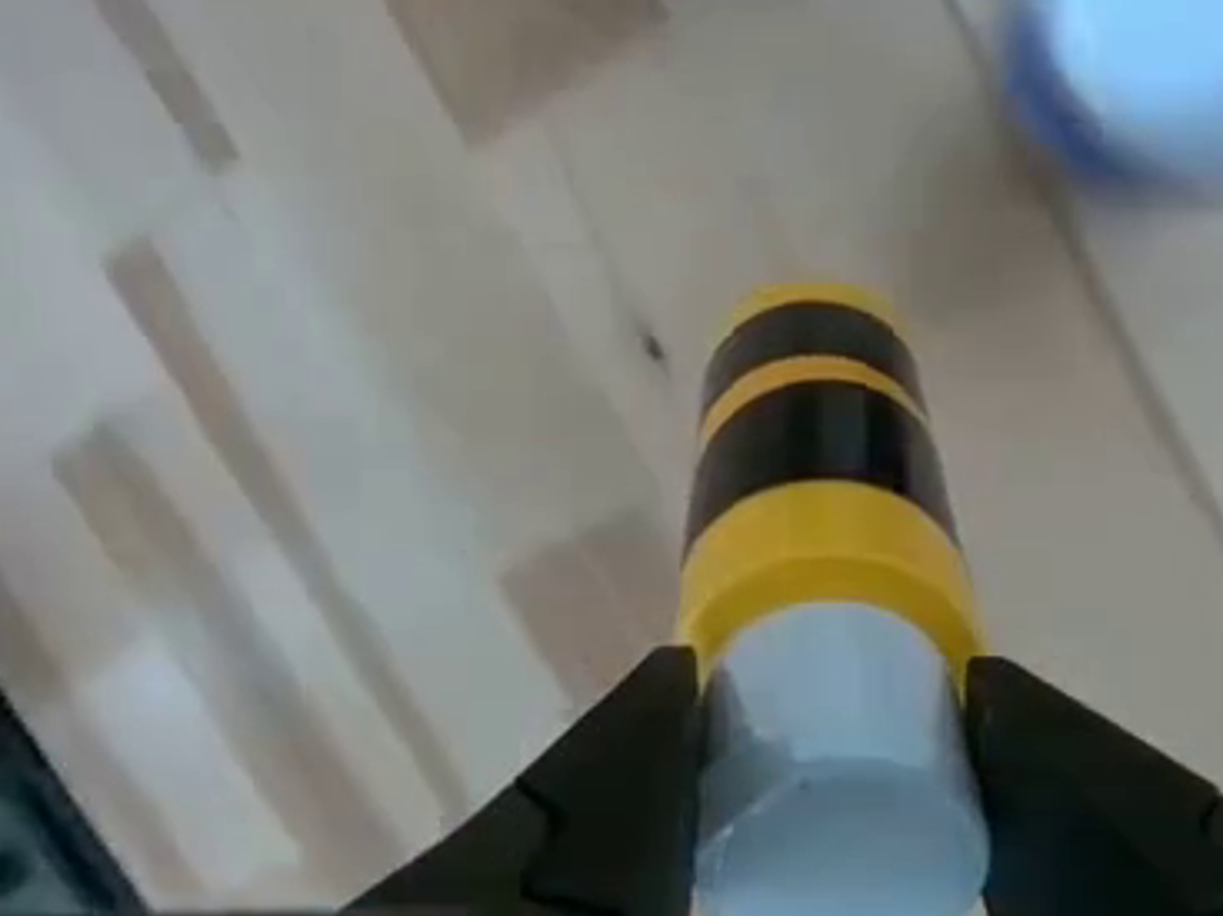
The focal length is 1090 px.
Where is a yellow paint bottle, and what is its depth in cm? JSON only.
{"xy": [818, 544], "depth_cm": 10.1}
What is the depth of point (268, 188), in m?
0.219
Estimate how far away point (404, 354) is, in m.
0.221
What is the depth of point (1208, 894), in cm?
6.1
